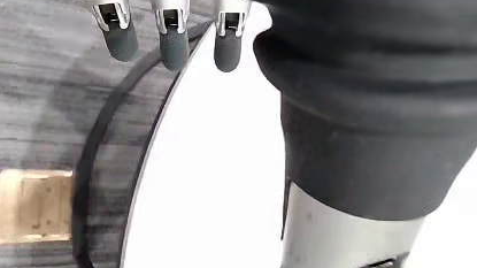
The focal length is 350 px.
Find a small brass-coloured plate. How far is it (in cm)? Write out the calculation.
Position in the image: (33, 198)
Opposite edges: (32, 241), (34, 170)
Span in pixels = √((34 − 32)² + (241 − 170)²) = 71 px
Real span ≈ 11.8 cm
Distance = focal length × real span / span in pixels = 350 × 11.8 / 71 = 58.2 cm
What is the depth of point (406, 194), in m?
0.065
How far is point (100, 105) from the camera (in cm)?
59.8
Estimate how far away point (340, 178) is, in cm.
6.7
